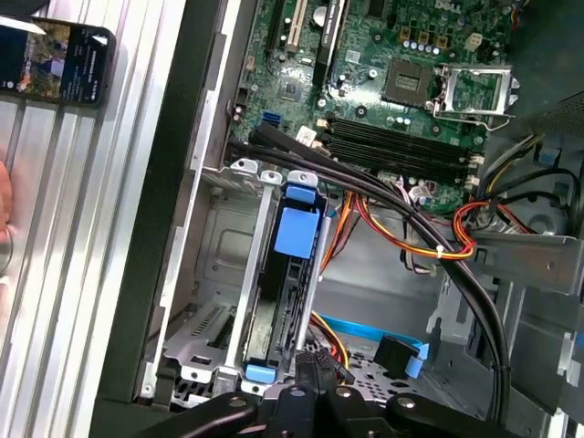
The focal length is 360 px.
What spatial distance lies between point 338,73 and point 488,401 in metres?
0.306

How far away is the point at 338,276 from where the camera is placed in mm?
364

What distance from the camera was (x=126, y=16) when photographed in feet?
1.187

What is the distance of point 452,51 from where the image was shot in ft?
1.147

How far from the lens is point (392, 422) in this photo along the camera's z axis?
10.6 cm

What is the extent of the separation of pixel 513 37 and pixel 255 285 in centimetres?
35.1

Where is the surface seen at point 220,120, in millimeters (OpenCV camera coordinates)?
(-64, -91, 320)

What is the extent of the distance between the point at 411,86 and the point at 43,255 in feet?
1.318

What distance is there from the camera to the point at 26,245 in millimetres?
359

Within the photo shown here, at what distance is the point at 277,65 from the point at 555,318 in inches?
12.67

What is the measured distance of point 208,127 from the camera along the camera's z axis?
0.196m

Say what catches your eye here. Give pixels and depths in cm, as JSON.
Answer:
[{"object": "phone", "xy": [55, 58], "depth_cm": 34.8}, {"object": "disk", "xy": [297, 239], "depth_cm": 20.7}]

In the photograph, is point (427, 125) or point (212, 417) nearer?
point (212, 417)

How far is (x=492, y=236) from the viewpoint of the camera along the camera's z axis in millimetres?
294

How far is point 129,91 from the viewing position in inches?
14.22

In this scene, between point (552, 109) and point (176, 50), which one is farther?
point (552, 109)

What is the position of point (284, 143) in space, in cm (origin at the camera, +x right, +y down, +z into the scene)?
(-0.6, -6.1, 27.8)

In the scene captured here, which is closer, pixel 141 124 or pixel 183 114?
pixel 183 114
